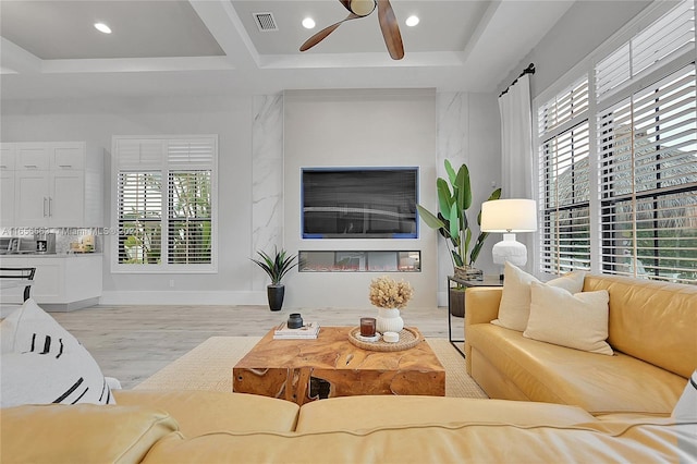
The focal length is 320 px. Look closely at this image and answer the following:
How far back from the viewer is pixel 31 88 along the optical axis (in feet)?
14.9

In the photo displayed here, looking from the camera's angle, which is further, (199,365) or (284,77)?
(284,77)

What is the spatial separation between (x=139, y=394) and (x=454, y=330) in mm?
3014

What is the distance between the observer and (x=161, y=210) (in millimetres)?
4734

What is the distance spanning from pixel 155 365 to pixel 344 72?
3.75 metres

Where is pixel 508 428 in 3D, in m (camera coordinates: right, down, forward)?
(0.19, 0.24, 0.39)

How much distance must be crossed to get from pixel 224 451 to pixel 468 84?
5.04 meters

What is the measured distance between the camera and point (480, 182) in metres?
4.71

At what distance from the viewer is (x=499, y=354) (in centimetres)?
178

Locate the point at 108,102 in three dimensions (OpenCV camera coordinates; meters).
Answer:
(-3.61, -1.94, 4.83)

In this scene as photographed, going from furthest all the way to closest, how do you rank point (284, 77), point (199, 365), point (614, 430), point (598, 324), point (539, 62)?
point (284, 77) → point (539, 62) → point (199, 365) → point (598, 324) → point (614, 430)

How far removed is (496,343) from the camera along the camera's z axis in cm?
186

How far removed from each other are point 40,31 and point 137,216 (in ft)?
7.68

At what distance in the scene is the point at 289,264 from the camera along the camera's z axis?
4566 millimetres

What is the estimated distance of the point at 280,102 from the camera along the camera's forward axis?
4.75 meters

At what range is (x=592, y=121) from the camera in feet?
8.97

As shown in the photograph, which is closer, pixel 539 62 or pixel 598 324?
pixel 598 324

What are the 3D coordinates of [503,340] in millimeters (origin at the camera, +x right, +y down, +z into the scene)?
(882, 616, 1825)

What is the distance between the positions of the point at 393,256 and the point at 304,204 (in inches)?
59.0

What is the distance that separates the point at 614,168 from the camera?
253 centimetres

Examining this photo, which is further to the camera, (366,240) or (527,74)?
(366,240)

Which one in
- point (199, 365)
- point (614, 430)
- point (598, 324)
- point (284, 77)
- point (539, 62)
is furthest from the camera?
point (284, 77)

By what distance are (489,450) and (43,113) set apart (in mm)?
6888
